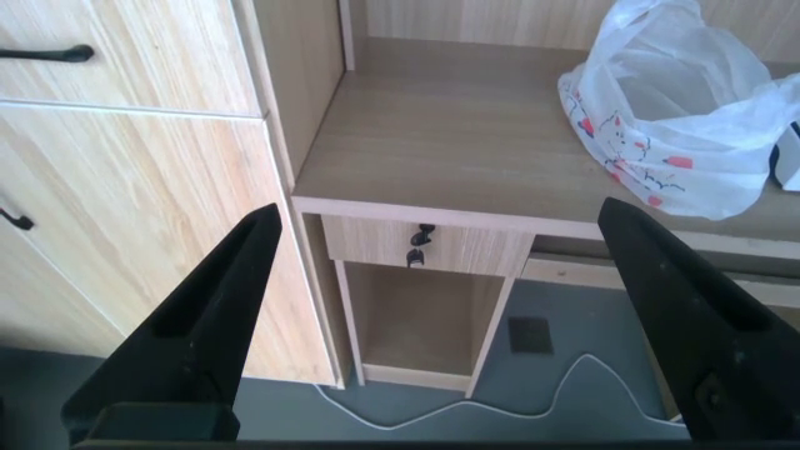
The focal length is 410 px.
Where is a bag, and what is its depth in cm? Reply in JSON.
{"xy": [679, 104], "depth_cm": 61.2}
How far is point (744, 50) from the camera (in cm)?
53.1
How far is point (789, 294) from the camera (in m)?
0.58
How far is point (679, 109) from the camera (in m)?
0.61
